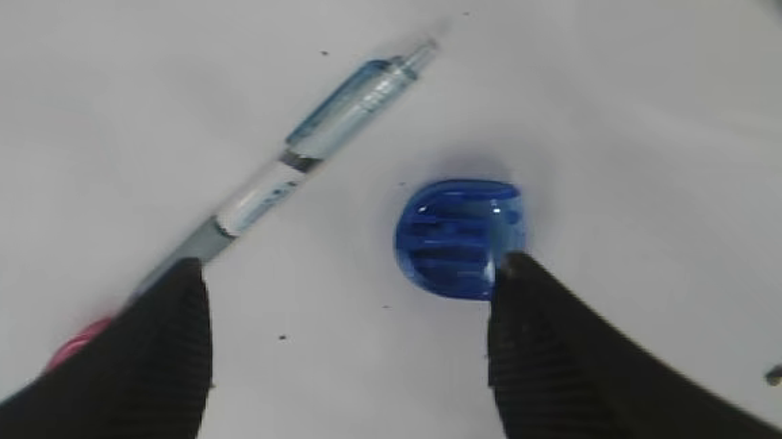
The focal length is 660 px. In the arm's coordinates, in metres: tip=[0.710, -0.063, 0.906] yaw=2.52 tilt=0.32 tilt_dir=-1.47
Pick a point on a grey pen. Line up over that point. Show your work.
Grey pen: at (380, 80)
Going straight down, the gripper lands at: (407, 147)
Offset right in the image ≈ -0.008 m
Offset up in the image ≈ 0.024 m
Image right, in the arm's axes = (cos(yaw), sin(yaw)) = (cos(2.52), sin(2.52)) = (-0.813, 0.582)
Image up, in the arm's axes = (-sin(yaw), cos(yaw)) = (-0.582, -0.813)
Move = offset right · image right + offset up · image up = -0.008 · (-0.813, 0.582) + 0.024 · (-0.582, -0.813) = (-0.007, -0.024) m
Goal = tip + move = (0.710, -0.063) + (-0.007, -0.024) = (0.703, -0.087) m
Length of the move = √((-0.007)² + (-0.024)²) = 0.025 m
Lined up before moving (within 0.02 m)? 0.025 ≥ 0.02, so no
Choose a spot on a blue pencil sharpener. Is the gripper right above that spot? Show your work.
Blue pencil sharpener: at (459, 227)
Going straight down, the gripper lands at: (407, 147)
Offset right in the image ≈ 0.019 m
Offset up in the image ≈ -0.022 m
Image right, in the arm's axes = (cos(yaw), sin(yaw)) = (cos(2.52), sin(2.52)) = (-0.813, 0.582)
Image up, in the arm's axes = (-sin(yaw), cos(yaw)) = (-0.582, -0.813)
Move = offset right · image right + offset up · image up = 0.019 · (-0.813, 0.582) + (-0.022) · (-0.582, -0.813) = (-0.003, 0.029) m
Goal = tip + move = (0.710, -0.063) + (-0.003, 0.029) = (0.707, -0.034) m
Length of the move = √((-0.003)² + 0.029²) = 0.029 m
Lined up (within 0.02 m)? 0.029 ≥ 0.02, so no
